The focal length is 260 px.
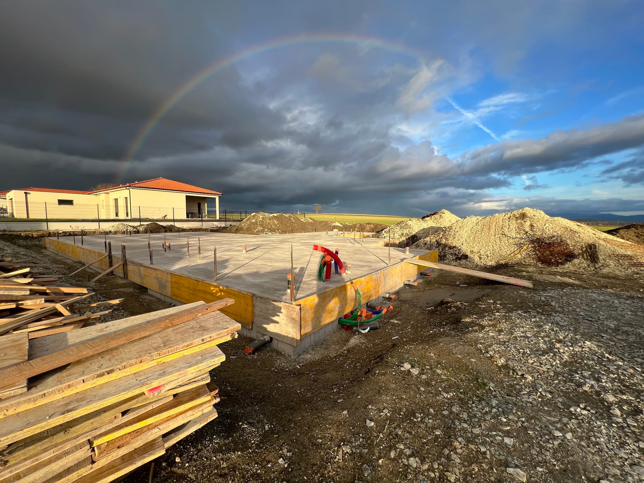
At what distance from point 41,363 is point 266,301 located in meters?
3.67

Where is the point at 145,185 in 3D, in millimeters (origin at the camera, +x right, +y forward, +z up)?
(-23665, 35281, 7529)

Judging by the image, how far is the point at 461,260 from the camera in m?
16.5

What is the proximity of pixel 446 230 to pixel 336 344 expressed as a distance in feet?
57.6

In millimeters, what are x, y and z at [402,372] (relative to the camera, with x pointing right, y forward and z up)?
(1405, 4625, -2305)

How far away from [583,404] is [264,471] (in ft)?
14.8

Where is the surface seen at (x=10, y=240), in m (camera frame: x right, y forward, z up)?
(-25.17, 21.25, 0.09)

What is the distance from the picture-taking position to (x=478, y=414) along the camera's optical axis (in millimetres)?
3678

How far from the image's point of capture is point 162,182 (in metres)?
38.4

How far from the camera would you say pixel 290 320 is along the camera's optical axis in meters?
5.31

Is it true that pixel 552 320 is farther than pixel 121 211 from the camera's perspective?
No

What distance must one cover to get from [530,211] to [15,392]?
23.4m

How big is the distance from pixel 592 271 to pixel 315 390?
15553mm

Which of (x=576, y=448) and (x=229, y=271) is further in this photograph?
(x=229, y=271)

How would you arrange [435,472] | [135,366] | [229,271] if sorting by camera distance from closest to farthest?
[135,366] < [435,472] < [229,271]

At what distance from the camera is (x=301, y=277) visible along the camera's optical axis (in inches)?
303

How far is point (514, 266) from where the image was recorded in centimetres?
1423

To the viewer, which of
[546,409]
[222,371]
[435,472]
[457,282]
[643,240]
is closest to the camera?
[435,472]

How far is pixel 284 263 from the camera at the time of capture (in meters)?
9.88

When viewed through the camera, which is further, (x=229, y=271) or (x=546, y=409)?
(x=229, y=271)

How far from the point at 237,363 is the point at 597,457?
528 cm

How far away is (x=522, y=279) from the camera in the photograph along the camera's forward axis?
11398 mm

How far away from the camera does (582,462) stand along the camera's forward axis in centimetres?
295
